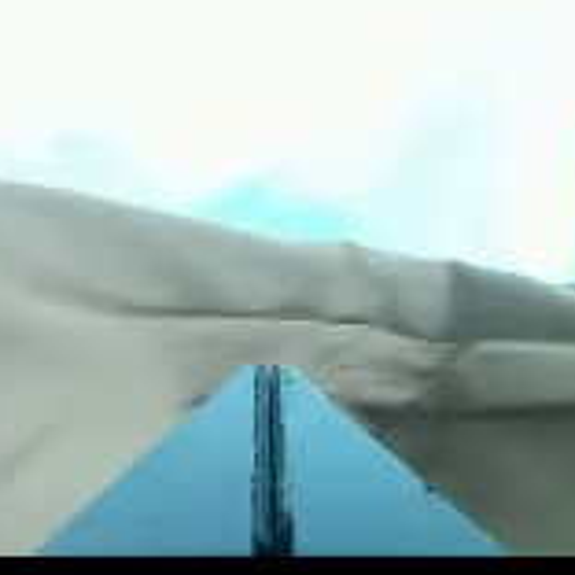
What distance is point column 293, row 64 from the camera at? 403 mm
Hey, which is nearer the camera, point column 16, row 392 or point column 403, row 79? point column 16, row 392
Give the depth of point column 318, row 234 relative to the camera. 435 mm
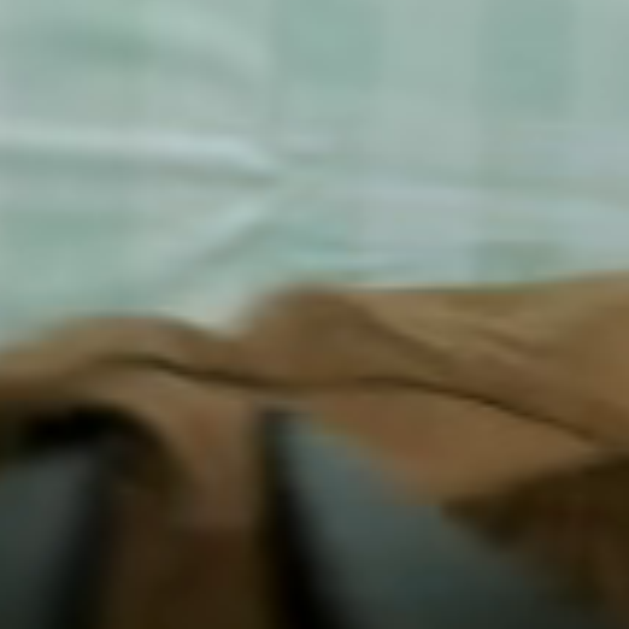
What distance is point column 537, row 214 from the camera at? 449 mm
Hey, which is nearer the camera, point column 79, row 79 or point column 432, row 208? point column 79, row 79
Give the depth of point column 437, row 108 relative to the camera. 424 mm
